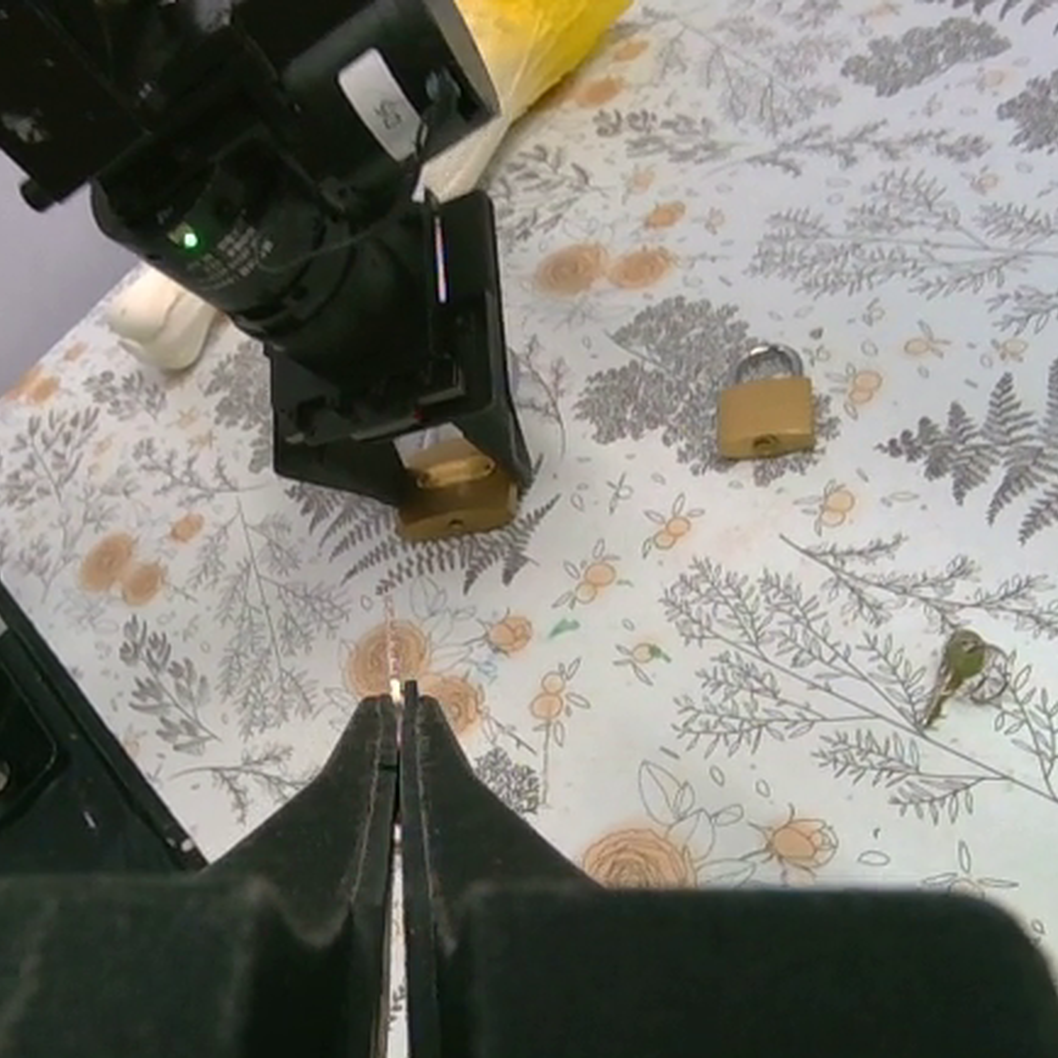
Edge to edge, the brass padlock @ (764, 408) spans 1.4 inches.
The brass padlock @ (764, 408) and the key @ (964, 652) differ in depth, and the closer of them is the key.
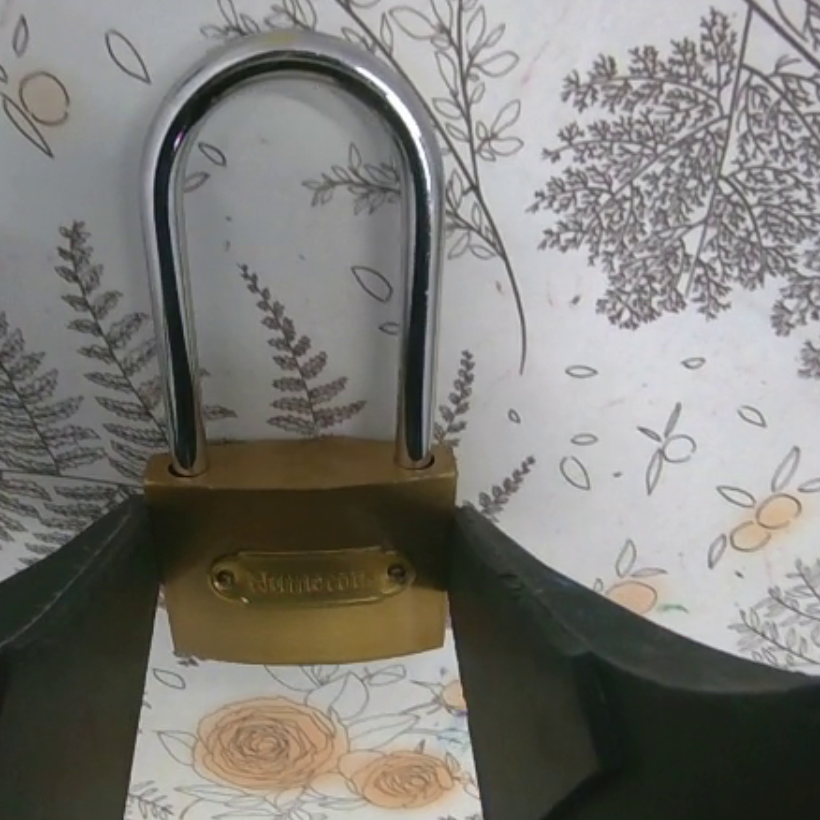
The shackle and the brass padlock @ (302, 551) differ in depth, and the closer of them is the shackle.
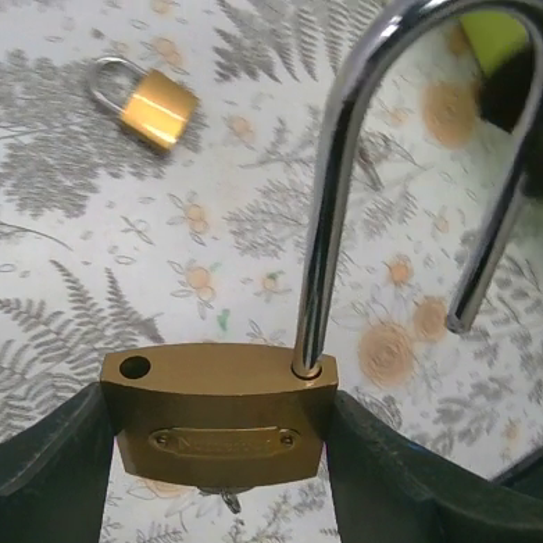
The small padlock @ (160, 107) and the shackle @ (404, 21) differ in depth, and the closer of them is the shackle.
